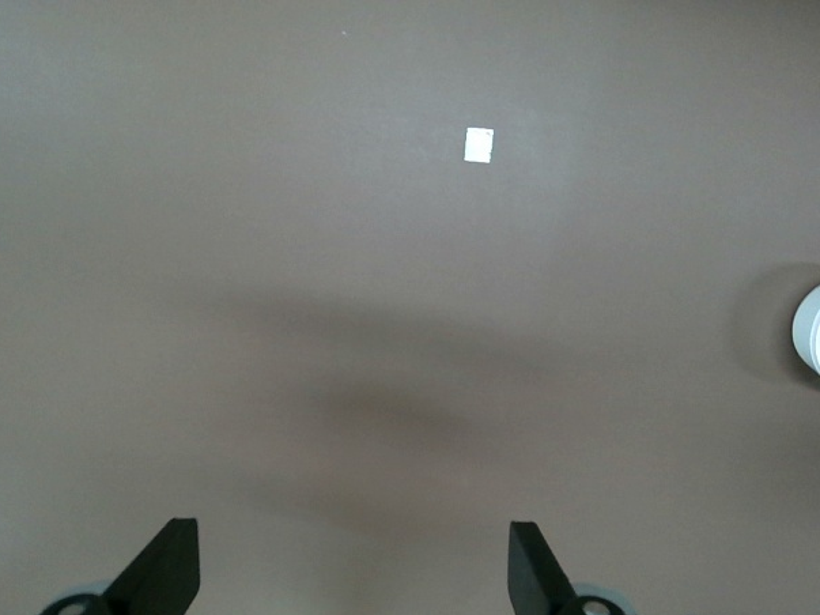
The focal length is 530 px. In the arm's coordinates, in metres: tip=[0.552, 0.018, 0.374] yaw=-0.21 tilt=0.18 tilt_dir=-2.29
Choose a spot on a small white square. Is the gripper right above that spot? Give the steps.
Small white square: pixel (479, 144)
Spot straight below the gripper: (411, 301)
Gap right in the image: about 0.065 m
Gap up in the image: about 0.150 m
Image right, in the arm's axes = (cos(yaw), sin(yaw)) = (cos(-0.21), sin(-0.21)) = (0.978, -0.208)
Image up, in the arm's axes = (-sin(yaw), cos(yaw)) = (0.208, 0.978)
Move = gap right * image right + gap up * image up = 0.065 * (0.978, -0.208) + 0.150 * (0.208, 0.978) = (0.095, 0.133) m
Goal = tip + move = (0.552, 0.018) + (0.095, 0.133) = (0.647, 0.151) m
Distance to move = sqrt(0.095^2 + 0.133^2) = 0.163 m
Lined up (within 0.02 m)? 0.163 >= 0.02, so no
